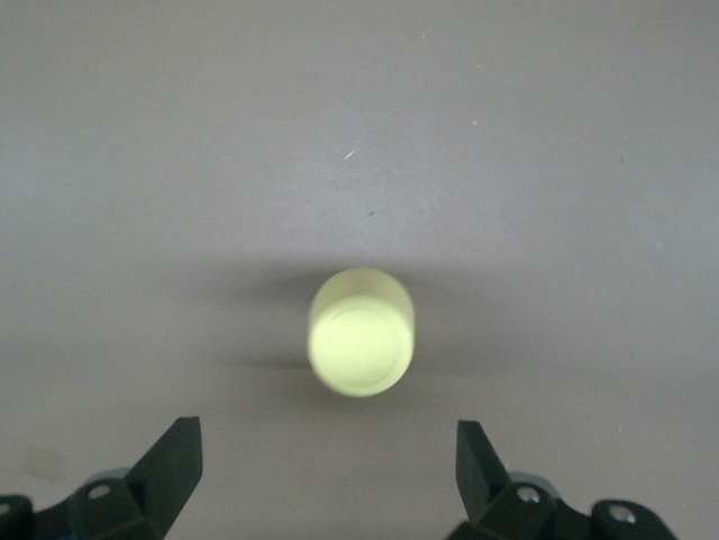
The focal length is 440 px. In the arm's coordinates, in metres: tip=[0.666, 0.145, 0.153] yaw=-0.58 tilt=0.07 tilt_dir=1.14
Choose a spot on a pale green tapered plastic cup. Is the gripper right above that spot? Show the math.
Pale green tapered plastic cup: at (361, 342)
Where the gripper would land: (342, 375)
Error right in the picture ≈ 0.010 m
Error up in the picture ≈ 0.017 m
Picture right, in the arm's axes = (cos(yaw), sin(yaw)) = (cos(-0.58), sin(-0.58)) = (0.836, -0.548)
Picture up, in the arm's axes = (-sin(yaw), cos(yaw)) = (0.548, 0.836)
Move = error right × picture right + error up × picture up = 0.010 × (0.836, -0.548) + 0.017 × (0.548, 0.836) = (0.018, 0.009) m
Goal = tip + move = (0.666, 0.145) + (0.018, 0.009) = (0.684, 0.154) m
Distance to move = √(0.018² + 0.009²) = 0.02012 m
Lined up (within 0.02 m)? 0.02012 ≥ 0.02, so no
